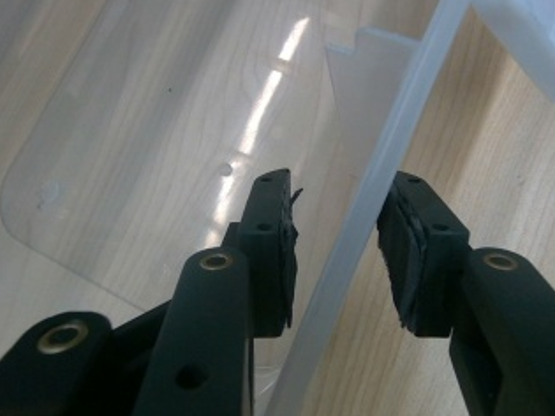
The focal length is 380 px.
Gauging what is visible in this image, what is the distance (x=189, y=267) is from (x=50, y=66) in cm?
19.3

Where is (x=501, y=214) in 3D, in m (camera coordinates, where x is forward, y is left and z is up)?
(0.148, -0.091, -0.002)

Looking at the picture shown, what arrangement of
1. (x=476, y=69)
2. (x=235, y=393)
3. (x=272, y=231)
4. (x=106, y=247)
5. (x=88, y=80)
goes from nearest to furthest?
1. (x=235, y=393)
2. (x=272, y=231)
3. (x=476, y=69)
4. (x=106, y=247)
5. (x=88, y=80)

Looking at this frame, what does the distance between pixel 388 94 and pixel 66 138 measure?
0.160 m

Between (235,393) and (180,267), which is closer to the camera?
(235,393)

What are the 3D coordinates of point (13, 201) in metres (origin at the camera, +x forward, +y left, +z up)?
(0.201, 0.131, 0.003)

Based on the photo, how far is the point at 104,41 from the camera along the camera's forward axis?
207mm

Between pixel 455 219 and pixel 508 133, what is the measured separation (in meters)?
0.104

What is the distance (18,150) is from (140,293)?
102 mm

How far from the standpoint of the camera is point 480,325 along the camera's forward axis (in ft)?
0.200

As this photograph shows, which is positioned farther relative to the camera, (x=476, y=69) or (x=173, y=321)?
(x=476, y=69)

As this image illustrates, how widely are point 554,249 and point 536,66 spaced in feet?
0.278

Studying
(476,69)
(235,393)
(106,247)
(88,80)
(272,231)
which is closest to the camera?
(235,393)

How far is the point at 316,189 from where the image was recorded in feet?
0.551

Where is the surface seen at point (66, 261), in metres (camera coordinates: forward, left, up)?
(0.188, 0.099, -0.025)

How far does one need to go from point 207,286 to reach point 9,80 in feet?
0.700

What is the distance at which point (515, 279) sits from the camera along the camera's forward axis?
64 mm

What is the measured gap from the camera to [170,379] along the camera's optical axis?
0.165 feet

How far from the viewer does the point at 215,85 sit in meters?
0.188

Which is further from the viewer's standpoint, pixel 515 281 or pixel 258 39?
pixel 258 39

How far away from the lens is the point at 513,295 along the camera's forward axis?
6.0 centimetres

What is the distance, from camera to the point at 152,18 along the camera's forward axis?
20.4 centimetres

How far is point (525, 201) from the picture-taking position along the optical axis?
5.79 inches
